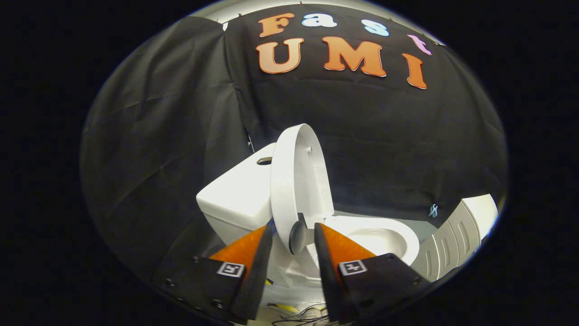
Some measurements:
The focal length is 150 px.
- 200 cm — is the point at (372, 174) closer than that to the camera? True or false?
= true
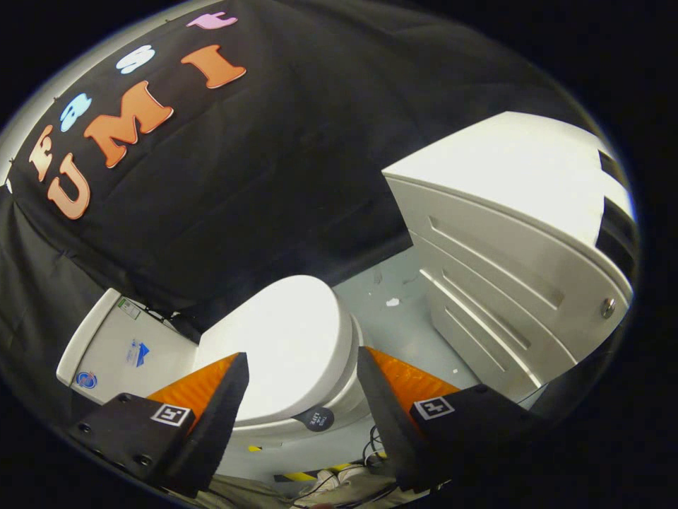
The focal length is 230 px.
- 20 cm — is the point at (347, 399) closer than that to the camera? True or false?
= false
